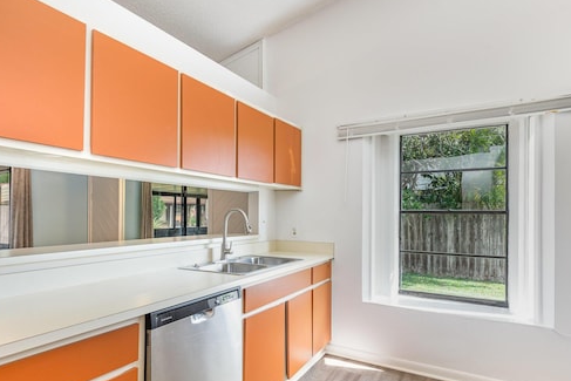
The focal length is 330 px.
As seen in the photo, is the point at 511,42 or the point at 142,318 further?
the point at 511,42

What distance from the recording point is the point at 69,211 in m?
1.72

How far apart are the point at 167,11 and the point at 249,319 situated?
2397 mm

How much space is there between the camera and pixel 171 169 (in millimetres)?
1865

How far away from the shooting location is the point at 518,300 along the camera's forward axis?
2427mm

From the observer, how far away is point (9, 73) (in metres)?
1.22

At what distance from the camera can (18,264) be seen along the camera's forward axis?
140 cm

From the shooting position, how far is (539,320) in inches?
86.1

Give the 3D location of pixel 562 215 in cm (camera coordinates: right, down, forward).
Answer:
(179, 16, 213)

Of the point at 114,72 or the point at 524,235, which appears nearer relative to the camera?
the point at 114,72

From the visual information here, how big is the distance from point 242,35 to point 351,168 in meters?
1.67

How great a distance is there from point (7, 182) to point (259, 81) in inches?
94.0

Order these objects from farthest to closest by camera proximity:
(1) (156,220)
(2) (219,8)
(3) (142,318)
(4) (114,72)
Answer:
(2) (219,8) > (1) (156,220) > (4) (114,72) > (3) (142,318)

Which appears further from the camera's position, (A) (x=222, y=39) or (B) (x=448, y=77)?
(A) (x=222, y=39)

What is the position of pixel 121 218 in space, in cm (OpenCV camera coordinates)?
(-99, 17, 200)

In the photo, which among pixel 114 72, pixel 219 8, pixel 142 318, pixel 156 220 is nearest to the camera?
pixel 142 318

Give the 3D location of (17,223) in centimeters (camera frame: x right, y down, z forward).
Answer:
(-125, 16, 154)

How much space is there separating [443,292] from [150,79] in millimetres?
2679

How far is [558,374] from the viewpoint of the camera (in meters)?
2.08

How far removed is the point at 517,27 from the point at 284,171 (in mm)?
1956

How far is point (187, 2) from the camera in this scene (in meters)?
2.63

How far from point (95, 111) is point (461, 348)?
2.76 metres

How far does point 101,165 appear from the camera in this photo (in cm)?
178
